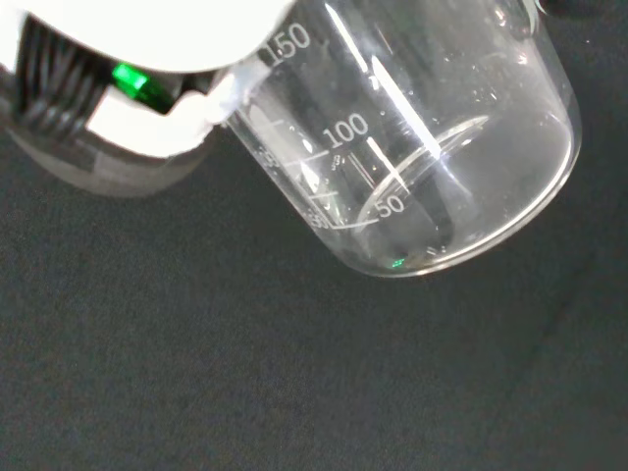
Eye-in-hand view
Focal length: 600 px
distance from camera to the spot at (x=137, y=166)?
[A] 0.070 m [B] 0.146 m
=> B
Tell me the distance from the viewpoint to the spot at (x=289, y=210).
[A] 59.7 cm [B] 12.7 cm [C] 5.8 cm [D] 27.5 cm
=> D
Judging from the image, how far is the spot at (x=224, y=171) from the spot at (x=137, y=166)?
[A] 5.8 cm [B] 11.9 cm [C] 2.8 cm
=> B
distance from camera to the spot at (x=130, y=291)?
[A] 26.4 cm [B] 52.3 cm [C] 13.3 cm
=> A
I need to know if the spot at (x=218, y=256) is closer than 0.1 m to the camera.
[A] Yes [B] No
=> B
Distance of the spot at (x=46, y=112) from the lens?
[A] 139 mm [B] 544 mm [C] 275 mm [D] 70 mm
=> A
